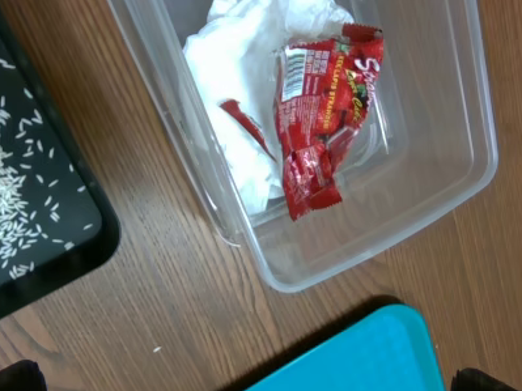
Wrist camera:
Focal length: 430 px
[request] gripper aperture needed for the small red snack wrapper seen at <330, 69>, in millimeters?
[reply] 61 millimeters
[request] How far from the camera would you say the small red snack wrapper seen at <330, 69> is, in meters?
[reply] 0.268 meters
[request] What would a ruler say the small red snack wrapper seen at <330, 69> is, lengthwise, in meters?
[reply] 0.113 meters
